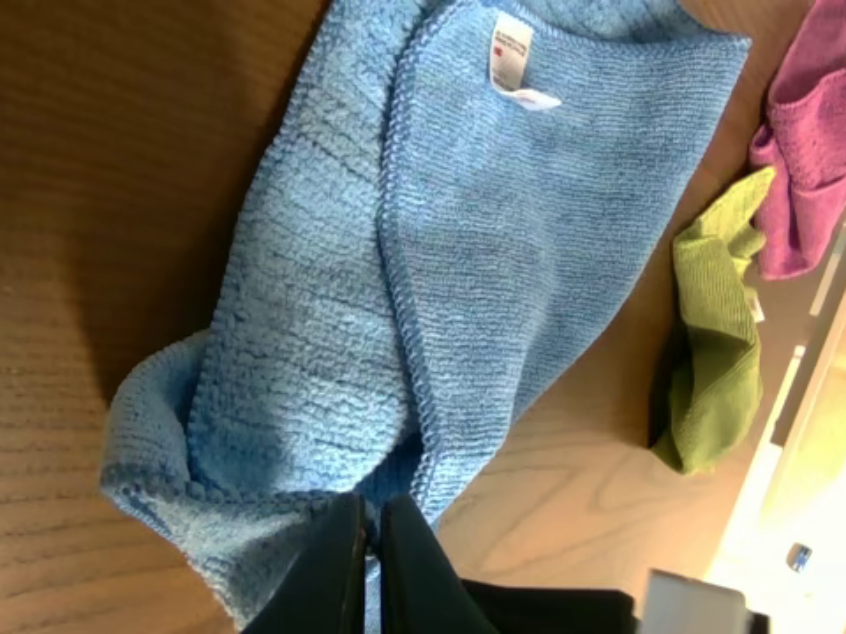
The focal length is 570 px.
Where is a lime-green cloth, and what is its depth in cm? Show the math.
Pixel: (714, 372)
Opposite edges: (700, 471), (731, 187)
Apparent size = sqrt((731 - 700)^2 + (471 - 187)^2) = 286 px
Physical size ≈ 19.5 cm
Depth = focal length * physical size / apparent size = 570 * 19.5 / 286 = 38.9 cm
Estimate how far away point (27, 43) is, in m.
0.10
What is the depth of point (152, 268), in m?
0.13
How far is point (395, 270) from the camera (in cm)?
15.8
